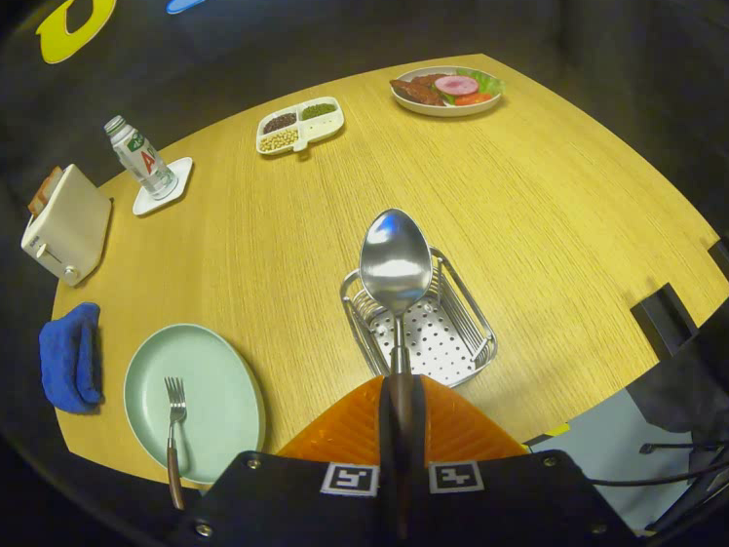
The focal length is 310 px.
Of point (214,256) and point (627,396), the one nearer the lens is point (214,256).
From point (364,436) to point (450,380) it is seventeen centimetres.
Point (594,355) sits twenty-two centimetres from the camera.
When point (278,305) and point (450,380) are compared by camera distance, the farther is point (278,305).
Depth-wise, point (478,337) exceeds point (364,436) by sixteen centimetres.
